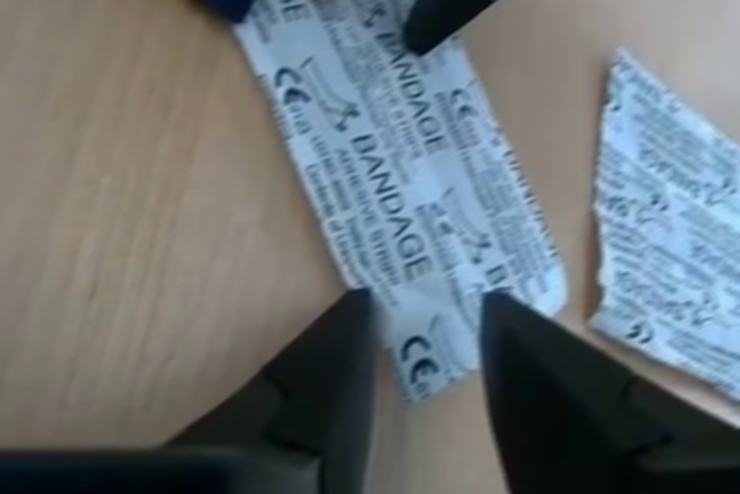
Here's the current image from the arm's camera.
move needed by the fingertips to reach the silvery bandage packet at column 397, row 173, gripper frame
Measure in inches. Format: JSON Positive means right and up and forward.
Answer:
{"right_in": -0.2, "up_in": 0.8, "forward_in": 0.9}
